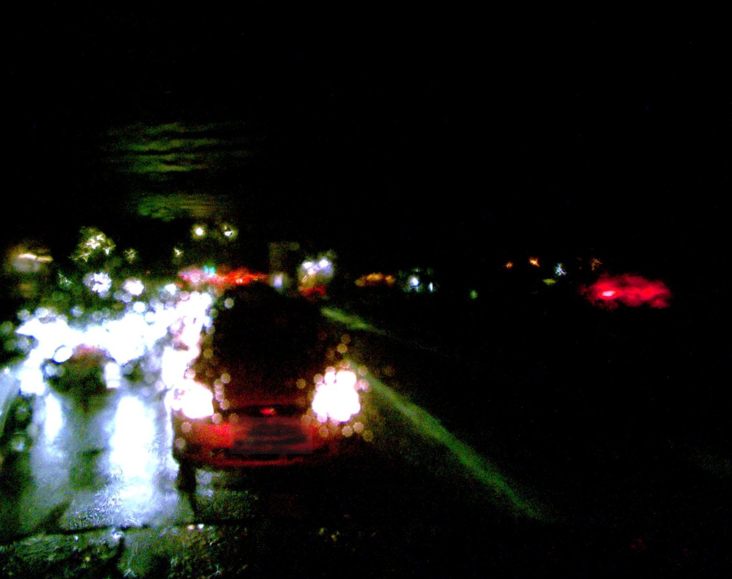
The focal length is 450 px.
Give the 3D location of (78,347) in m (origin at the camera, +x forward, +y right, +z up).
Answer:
(7.17, -5.11, -1.03)

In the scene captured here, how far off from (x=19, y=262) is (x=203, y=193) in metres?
11.3

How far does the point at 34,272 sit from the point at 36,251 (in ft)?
4.33

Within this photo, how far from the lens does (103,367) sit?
728cm

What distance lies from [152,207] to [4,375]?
16.1 metres

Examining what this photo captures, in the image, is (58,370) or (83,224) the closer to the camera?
(58,370)

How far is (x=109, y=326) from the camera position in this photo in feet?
24.0

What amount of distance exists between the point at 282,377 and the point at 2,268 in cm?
2102

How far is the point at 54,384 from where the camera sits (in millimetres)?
6906

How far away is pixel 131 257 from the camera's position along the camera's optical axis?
67873mm

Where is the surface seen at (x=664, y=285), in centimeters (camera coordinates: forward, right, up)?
(371, 203, 3)

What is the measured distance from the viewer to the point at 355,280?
75468 millimetres

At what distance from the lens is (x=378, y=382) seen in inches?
285

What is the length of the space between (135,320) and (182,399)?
6.03m

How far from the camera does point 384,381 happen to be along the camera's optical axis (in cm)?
727

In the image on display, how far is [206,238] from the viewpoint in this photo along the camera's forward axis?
75582 millimetres

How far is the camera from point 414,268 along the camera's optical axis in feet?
213

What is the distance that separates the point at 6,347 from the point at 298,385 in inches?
114

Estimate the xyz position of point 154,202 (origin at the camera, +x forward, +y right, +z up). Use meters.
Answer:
(17.14, -8.65, 3.58)
